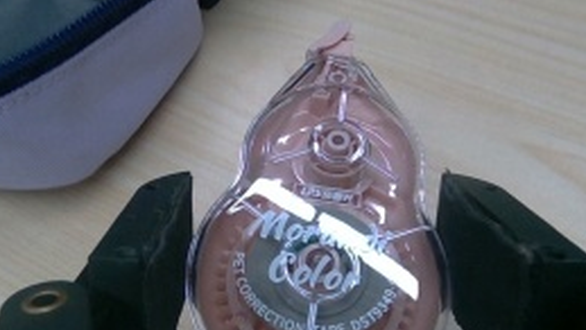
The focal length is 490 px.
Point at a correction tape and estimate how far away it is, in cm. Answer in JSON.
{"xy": [317, 272], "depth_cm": 7.6}
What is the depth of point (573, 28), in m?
0.178
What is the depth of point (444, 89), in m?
0.165
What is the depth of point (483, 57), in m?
0.171
